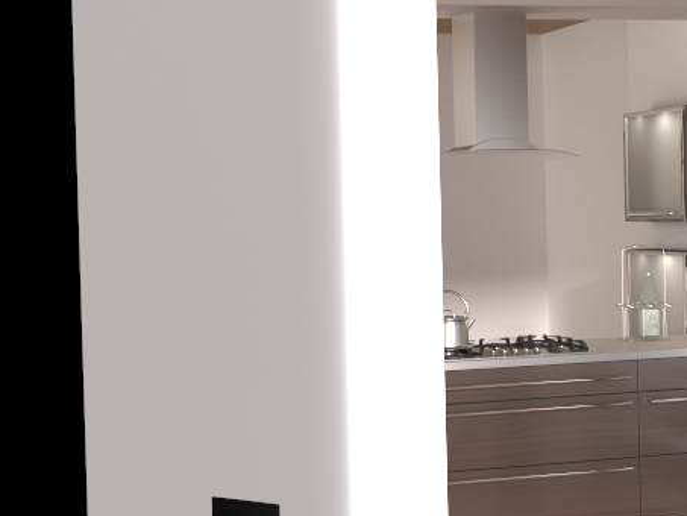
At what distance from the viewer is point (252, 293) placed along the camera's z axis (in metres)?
2.02

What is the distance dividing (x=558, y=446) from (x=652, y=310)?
926 millimetres

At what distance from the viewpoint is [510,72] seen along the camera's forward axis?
5.97m

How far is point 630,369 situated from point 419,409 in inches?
159

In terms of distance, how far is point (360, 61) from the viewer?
2.06 meters

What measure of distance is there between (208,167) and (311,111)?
0.18 m

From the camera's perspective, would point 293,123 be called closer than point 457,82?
Yes

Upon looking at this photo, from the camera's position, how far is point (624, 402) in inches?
235

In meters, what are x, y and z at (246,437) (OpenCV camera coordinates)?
(-0.15, 0.27, 2.02)

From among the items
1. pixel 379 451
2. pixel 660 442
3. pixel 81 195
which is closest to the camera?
pixel 81 195

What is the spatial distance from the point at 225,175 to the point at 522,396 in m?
4.04

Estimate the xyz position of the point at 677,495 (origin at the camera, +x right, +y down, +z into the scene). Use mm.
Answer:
(1479, 1055, 6102)

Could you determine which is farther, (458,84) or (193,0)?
(458,84)

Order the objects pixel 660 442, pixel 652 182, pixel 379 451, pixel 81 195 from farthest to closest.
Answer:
pixel 652 182
pixel 660 442
pixel 379 451
pixel 81 195

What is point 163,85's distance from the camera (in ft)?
6.46

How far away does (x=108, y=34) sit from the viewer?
1.94 meters

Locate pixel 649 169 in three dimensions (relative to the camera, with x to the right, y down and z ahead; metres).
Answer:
(1.63, -0.48, 7.30)

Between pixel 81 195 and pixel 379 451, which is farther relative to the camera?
pixel 379 451

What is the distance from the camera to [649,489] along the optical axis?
606 centimetres

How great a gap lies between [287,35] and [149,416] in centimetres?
61

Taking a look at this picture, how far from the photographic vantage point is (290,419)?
2.04 metres

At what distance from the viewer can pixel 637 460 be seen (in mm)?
6037

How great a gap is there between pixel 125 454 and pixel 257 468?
0.20 metres
